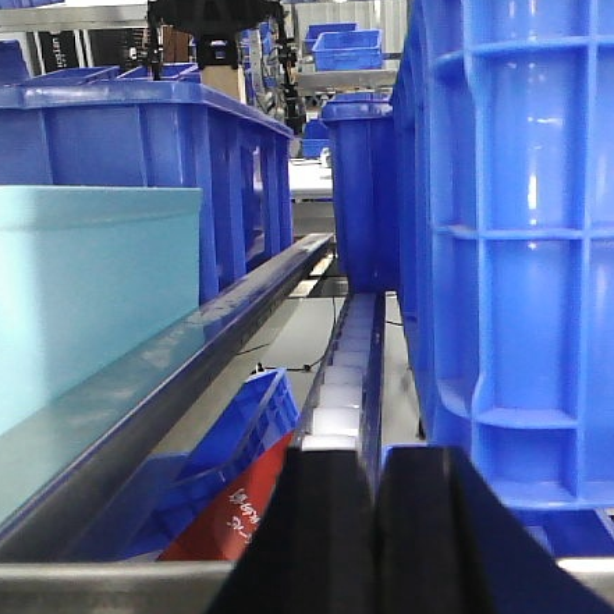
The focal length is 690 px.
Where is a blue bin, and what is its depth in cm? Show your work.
Position in the image: (357, 119)
Endpoints: (354, 93), (377, 291)
Size in the image = sqrt((377 - 354)^2 + (291 - 93)^2) = 199 px
True size ≈ 17.7 cm
Distance from the camera = focal length * true size / size in the image = 690 * 17.7 / 199 = 61.4 cm
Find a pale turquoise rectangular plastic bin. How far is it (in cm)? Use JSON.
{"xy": [50, 279], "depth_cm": 28.0}
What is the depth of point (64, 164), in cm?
48.3
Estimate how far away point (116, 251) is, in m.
0.34
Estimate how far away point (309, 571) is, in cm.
7.9
